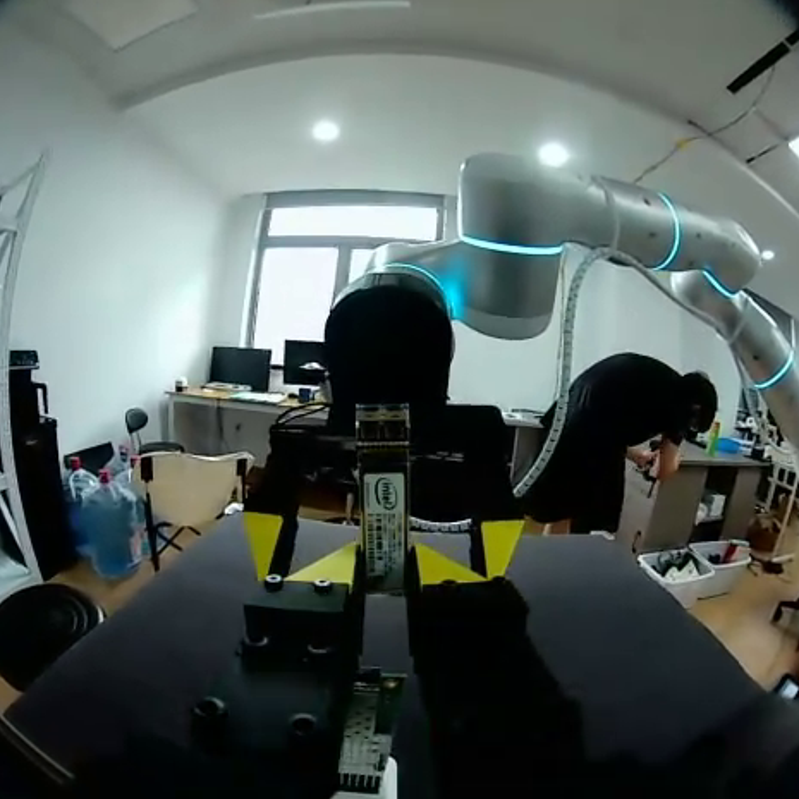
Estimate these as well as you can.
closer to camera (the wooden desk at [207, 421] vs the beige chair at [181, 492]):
beige chair
